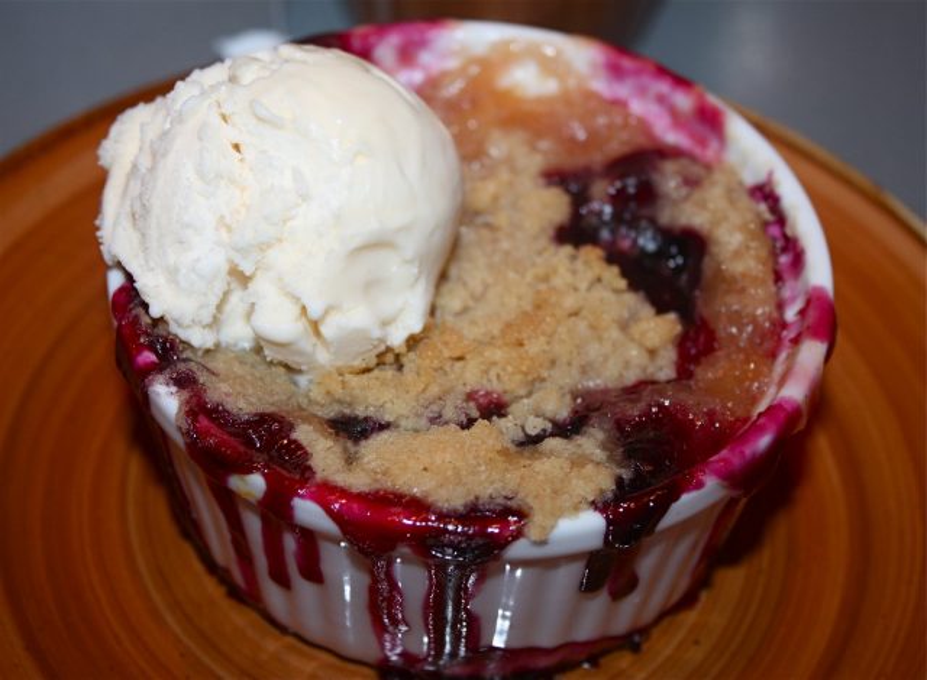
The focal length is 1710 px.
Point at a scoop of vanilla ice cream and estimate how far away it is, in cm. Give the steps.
Position in the image: (283, 207)
Endpoints: (106, 187), (454, 227)
Span in pixels = sqrt((454 - 106)^2 + (227 - 187)^2) = 350 px
Real span: about 4.8 cm
Distance from the camera = focal length * real span / span in pixels = 1710 * 4.8 / 350 = 23.5 cm
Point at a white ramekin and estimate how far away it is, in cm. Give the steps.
Position in the image: (555, 566)
Endpoints: (358, 659), (752, 132)
Span in pixels = sqrt((752 - 358)^2 + (659 - 132)^2) = 658 px
Real span: about 9.5 cm
Distance from the camera = focal length * real span / span in pixels = 1710 * 9.5 / 658 = 24.7 cm
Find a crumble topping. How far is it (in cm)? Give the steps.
Position in the image: (529, 324)
Endpoints: (320, 476), (733, 172)
Span in pixels = sqrt((733 - 320)^2 + (476 - 172)^2) = 513 px
Real span: about 7.5 cm
Distance from the camera = focal length * real span / span in pixels = 1710 * 7.5 / 513 = 25.0 cm
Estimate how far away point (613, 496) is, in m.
0.226
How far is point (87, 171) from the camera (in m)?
0.312
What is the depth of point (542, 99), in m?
0.294
